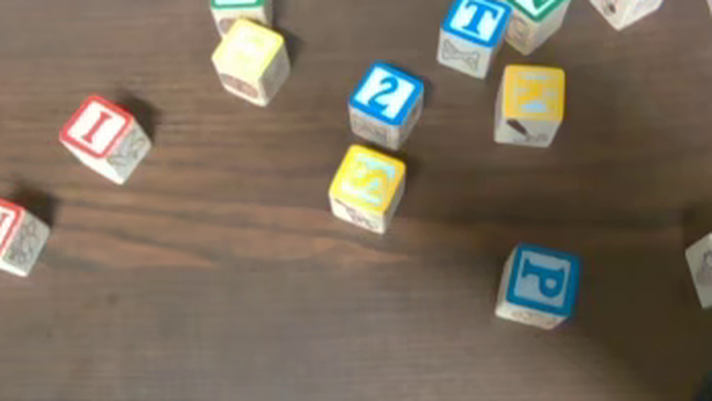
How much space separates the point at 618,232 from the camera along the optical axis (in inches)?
13.63

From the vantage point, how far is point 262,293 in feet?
1.12

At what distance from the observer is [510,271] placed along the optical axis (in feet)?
1.03

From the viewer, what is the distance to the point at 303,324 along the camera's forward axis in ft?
1.10

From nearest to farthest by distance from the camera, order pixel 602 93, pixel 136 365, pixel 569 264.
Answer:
1. pixel 569 264
2. pixel 136 365
3. pixel 602 93

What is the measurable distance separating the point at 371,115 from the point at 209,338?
141 millimetres

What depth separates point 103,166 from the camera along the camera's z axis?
1.163 ft

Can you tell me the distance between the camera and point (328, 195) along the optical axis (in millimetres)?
360

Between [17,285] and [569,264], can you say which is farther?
[17,285]

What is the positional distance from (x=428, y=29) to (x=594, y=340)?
19.8 cm

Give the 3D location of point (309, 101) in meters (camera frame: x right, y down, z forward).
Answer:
(-0.027, -0.056, 0.383)

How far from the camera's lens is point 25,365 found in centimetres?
33.2

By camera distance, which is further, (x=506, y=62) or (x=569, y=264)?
(x=506, y=62)

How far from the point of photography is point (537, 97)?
1.124 feet

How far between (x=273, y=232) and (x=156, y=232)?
64 millimetres

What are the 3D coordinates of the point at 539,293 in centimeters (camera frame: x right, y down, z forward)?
(8.3, 4.3, 30.4)

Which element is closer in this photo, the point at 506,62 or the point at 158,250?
the point at 158,250

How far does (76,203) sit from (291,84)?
0.454 ft

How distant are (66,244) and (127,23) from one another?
14.4 centimetres

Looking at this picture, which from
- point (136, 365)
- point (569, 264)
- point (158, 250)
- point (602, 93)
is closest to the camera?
point (569, 264)

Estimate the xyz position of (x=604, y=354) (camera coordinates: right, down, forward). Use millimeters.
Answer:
(121, 76, 323)

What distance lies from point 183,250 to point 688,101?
0.29 meters

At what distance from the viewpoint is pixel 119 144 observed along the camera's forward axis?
1.137ft
